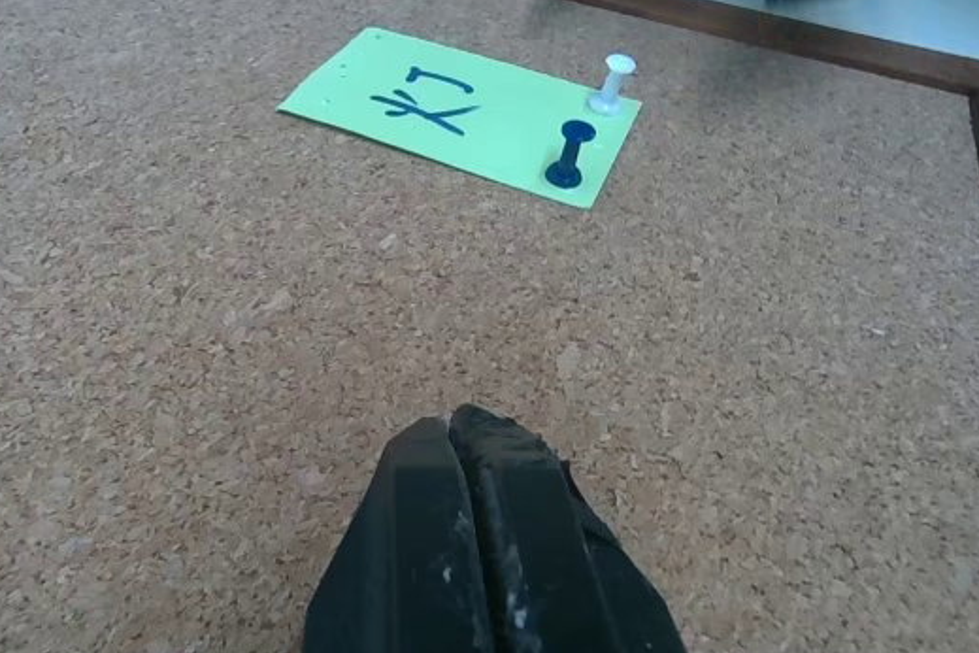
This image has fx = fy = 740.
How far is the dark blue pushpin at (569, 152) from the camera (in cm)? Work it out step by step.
Actual span: about 1.4 cm
Edges: (559, 187), (580, 121)
Span in the image = sqrt((580 - 559)^2 + (187 - 121)^2) = 69 px
Depth = focal length * actual span / span in the image = 740 * 1.4 / 69 = 15.0 cm
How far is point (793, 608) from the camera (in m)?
0.09
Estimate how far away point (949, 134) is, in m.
0.18
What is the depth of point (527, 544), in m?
0.07
